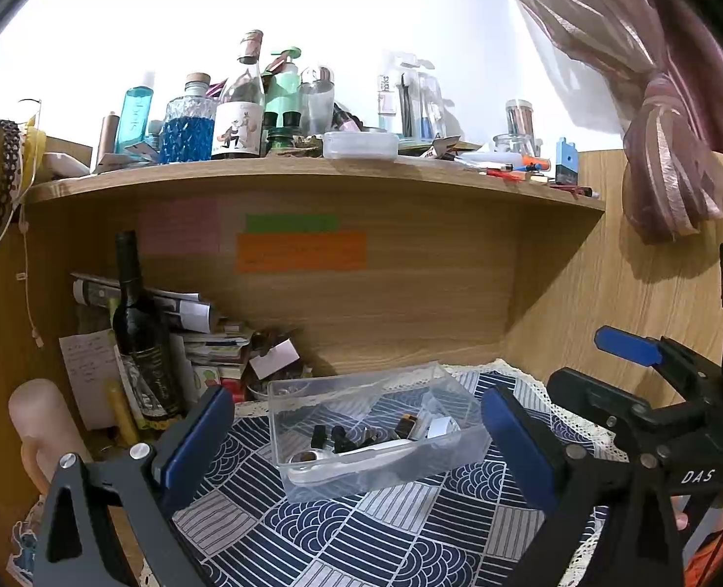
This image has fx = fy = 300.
**Question:** the depth at the dark wine bottle @ <140, 328>?
**Answer:** 26.8 cm.

**Question:** How far away from the viewer does the wooden shelf @ <309, 174> sit?
**Answer:** 24.3 cm.

**Question:** How far away from the viewer does the blue patterned cloth @ <339, 549> sit?
**Answer:** 21.2 cm.

**Question:** Depth reading at the spot at <274, 155>?
**Answer:** 25.0 cm.

**Question:** Does the spot at <127, 278> appear closer to the camera than the spot at <373, 278> in this picture?
**Answer:** Yes.

**Question:** How do the spot at <404, 126> and the spot at <265, 463> compare, which is closer to the camera?
**Answer:** The spot at <265, 463>.

**Question:** So how far away from us is the spot at <304, 475> in this picture?
**Answer:** 25.1 cm.

